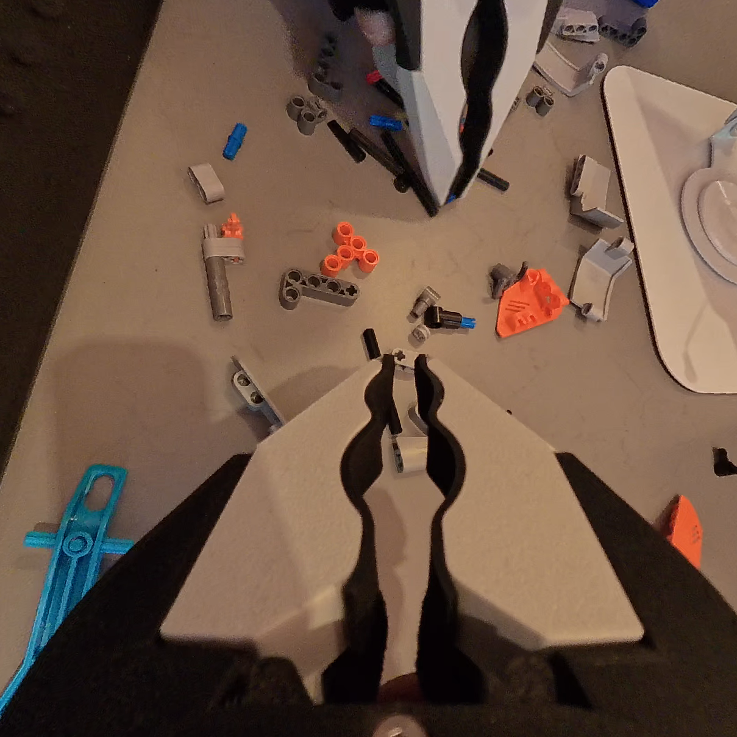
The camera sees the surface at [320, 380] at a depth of 21 cm.
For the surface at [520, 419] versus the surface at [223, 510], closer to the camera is the surface at [223, 510].
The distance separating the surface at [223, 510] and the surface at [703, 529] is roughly 27 cm.
